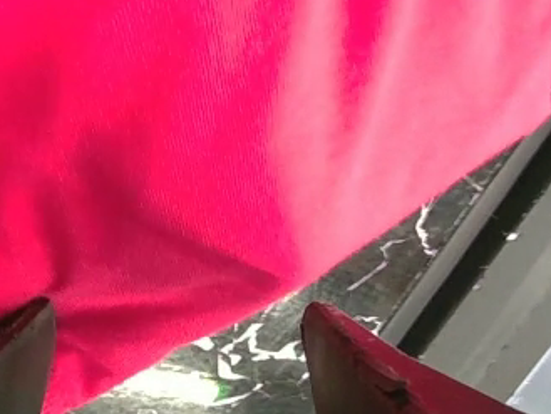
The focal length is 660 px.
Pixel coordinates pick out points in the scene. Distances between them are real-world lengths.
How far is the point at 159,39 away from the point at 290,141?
0.03 m

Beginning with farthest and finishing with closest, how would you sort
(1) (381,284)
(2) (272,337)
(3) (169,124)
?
(1) (381,284) → (2) (272,337) → (3) (169,124)

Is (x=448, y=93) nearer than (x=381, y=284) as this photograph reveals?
Yes

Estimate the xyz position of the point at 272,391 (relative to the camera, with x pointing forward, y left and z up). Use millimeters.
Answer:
(228, 1, -65)

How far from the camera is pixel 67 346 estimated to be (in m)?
0.14

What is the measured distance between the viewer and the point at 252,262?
136 millimetres

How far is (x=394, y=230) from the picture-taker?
22.6 cm

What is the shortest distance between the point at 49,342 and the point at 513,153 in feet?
0.61

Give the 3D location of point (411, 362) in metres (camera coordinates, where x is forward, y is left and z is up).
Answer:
(0.111, -0.022, -0.026)

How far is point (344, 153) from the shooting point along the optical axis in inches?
5.46

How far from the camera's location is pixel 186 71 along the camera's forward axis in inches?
4.40

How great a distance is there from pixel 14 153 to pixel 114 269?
0.03 m

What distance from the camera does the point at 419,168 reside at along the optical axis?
0.529ft

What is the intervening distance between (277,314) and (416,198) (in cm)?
6.3

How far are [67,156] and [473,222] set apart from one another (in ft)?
0.61

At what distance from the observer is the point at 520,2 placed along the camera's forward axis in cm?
15.3

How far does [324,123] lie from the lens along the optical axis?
132mm

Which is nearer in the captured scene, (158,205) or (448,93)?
(158,205)

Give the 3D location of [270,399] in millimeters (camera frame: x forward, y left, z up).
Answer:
(230, 2, -68)

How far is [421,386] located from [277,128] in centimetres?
5.3

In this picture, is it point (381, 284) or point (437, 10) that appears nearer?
point (437, 10)

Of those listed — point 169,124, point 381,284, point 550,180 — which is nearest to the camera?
point 169,124

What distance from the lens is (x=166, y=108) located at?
0.11 meters
